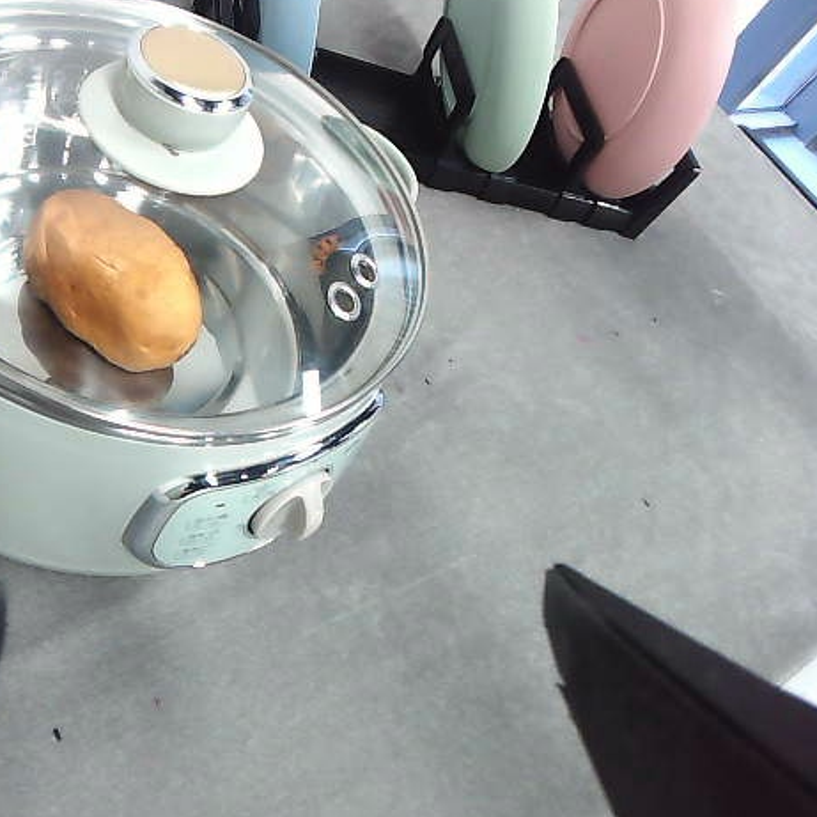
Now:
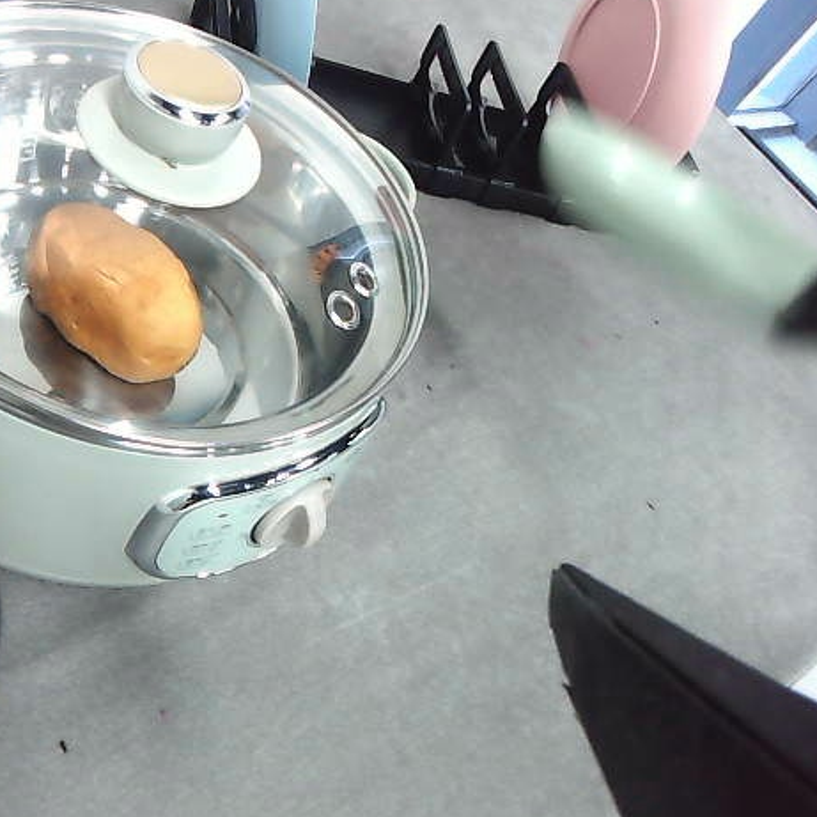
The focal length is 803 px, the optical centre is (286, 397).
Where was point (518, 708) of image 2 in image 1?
[511, 701]
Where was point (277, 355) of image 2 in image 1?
[276, 346]
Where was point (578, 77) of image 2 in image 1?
[581, 72]
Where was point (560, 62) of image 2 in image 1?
[564, 57]
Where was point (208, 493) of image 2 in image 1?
[205, 483]
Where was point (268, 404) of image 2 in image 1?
[266, 395]
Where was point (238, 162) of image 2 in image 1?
[240, 150]
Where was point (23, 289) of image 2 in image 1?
[22, 275]
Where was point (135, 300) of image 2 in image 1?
[134, 288]
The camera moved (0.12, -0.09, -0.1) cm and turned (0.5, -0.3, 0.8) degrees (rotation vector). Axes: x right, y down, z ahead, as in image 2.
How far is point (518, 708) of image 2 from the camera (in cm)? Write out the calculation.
Match in image 1: (511, 701)
Lens distortion: small
Without the rotation = (511, 701) rotated by (-0.5, 0.3, -0.8) degrees = (521, 706)
Disparity in x = 521 - 518 = 3 px, too small to triangulate
Depth by eye ≈ 41.8 cm
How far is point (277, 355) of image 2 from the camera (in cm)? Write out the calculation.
Match in image 1: (276, 346)
Lens distortion: small
Without the rotation = (276, 346) rotated by (-0.5, 0.3, -0.8) degrees = (280, 353)
Disparity in x = 280 - 277 = 3 px, too small to triangulate
Depth by eye ≈ 44.1 cm
